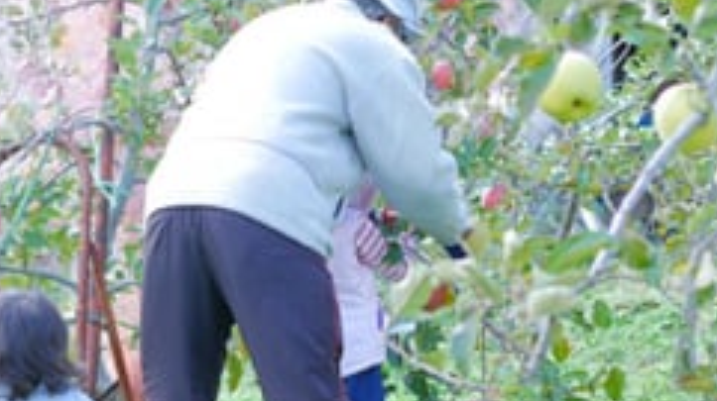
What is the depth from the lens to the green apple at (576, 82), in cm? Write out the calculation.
Edge pixels: (590, 56), (556, 122)
Actual size across the view ≈ 9.1 cm
Apparent size = √((590 − 556)² + (122 − 56)²) = 74 px
Focal length ≈ 1900 px
Distance = focal length × actual size / apparent size = 1900 × 9.1 / 74 = 233.6 cm
